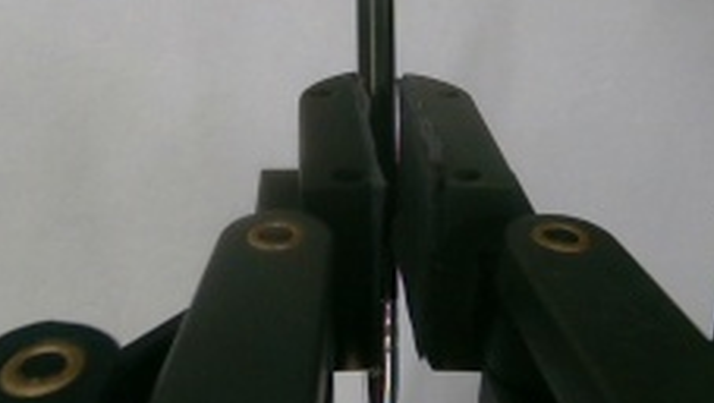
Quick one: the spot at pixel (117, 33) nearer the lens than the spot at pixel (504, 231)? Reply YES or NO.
NO
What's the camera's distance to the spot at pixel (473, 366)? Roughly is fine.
about 0.09 m
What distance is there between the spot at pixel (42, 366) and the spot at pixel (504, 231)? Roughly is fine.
about 0.05 m
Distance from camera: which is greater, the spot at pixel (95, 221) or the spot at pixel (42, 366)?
the spot at pixel (95, 221)
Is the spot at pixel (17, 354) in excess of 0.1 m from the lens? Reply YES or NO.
NO
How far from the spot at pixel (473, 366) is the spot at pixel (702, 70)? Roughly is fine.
about 0.16 m
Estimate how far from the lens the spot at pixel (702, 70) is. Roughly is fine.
about 0.21 m
